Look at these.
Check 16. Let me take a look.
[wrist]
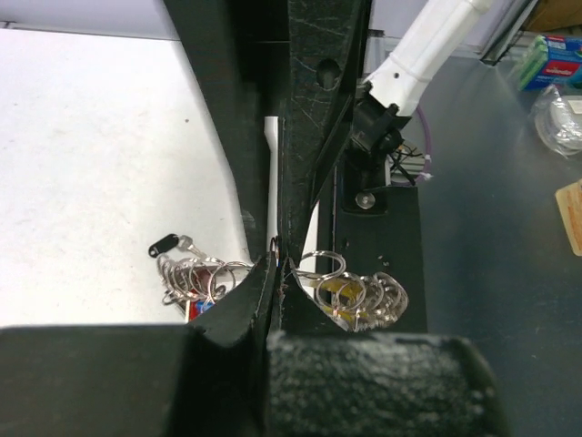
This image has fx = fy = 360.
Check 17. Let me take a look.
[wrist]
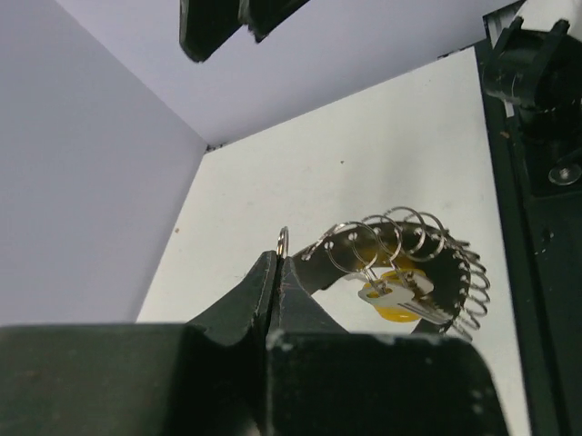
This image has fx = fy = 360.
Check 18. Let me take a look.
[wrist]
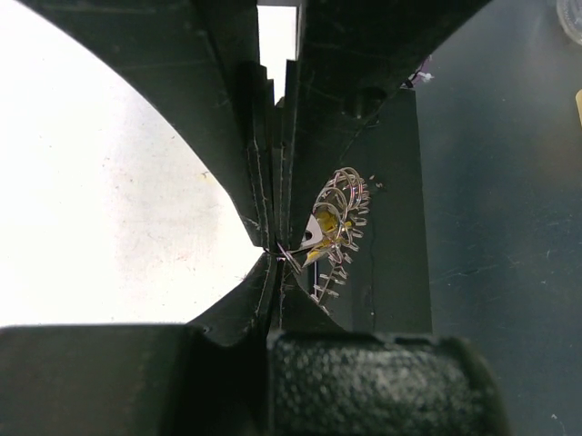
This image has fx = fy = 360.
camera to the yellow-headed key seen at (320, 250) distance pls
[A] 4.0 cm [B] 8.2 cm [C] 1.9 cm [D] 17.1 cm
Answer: D
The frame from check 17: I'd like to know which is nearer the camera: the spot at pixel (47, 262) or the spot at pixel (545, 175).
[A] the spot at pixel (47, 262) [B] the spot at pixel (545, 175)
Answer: B
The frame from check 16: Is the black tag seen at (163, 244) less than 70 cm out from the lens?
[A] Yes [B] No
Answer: A
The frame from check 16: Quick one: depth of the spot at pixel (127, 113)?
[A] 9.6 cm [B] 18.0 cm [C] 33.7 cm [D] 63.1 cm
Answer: D
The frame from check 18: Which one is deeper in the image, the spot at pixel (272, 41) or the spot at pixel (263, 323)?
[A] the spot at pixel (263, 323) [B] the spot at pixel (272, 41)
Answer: B
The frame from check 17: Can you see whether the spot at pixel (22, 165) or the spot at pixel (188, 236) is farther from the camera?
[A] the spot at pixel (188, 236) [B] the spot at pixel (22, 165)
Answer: A
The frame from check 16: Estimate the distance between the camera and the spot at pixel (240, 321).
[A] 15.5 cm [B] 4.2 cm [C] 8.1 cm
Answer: C
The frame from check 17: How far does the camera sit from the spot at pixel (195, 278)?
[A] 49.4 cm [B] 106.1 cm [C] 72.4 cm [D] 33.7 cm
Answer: C
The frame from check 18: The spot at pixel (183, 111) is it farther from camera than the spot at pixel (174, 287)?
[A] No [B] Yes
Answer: A
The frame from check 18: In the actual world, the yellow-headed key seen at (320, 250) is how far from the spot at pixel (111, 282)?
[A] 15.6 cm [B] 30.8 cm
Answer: B
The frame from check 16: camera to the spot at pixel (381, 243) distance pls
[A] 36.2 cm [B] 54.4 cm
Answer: B
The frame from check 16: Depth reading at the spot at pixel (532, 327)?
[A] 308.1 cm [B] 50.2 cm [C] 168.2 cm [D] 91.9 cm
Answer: B
